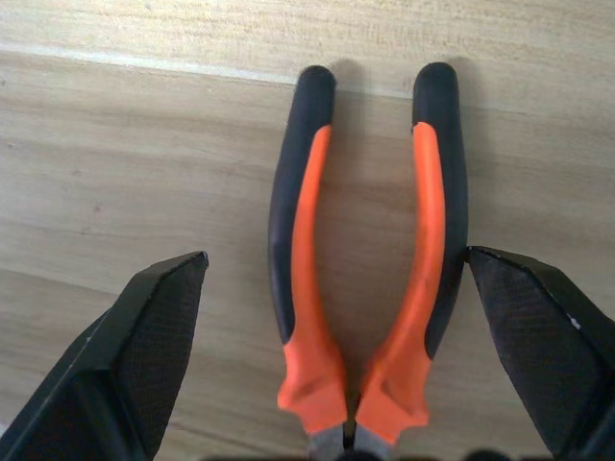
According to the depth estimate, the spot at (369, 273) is 4.6 in from the camera.
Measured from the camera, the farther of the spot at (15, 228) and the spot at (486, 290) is the spot at (15, 228).
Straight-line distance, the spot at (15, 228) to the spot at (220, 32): 4.0 in.
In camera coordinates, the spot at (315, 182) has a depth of 4.2 in.
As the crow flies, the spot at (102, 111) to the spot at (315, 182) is 3.2 in.
